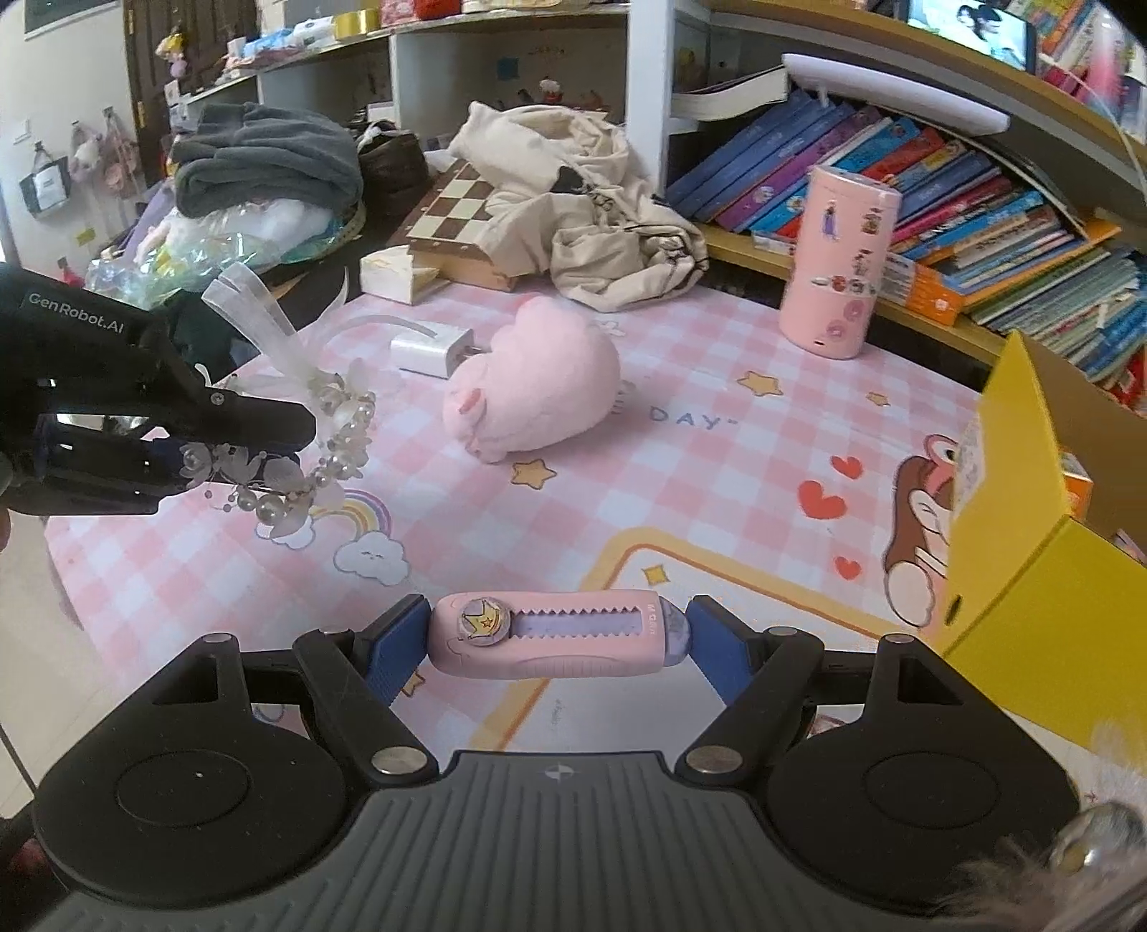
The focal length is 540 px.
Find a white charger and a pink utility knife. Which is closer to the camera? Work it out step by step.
White charger: pixel (431, 350), depth ≈ 37.7 cm
Pink utility knife: pixel (553, 635), depth ≈ 12.8 cm
Compare the depths: 12.8 < 37.7
Closer: pink utility knife
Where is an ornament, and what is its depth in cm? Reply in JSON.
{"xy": [323, 444], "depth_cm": 18.3}
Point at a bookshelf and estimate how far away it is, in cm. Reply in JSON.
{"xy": [933, 214], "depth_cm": 40.8}
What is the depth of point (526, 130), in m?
0.44
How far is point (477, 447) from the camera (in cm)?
30.4
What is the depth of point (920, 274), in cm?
41.9
